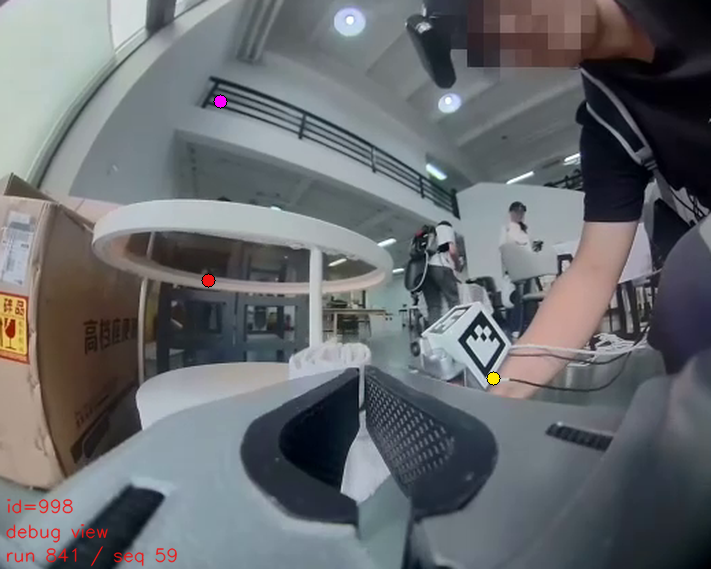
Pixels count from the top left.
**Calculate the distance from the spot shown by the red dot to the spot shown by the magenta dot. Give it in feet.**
11.4 ft.

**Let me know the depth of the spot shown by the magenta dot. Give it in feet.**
6.8 ft.

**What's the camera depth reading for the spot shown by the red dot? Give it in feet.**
1.9 ft.

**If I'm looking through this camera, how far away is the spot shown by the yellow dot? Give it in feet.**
0.6 ft.

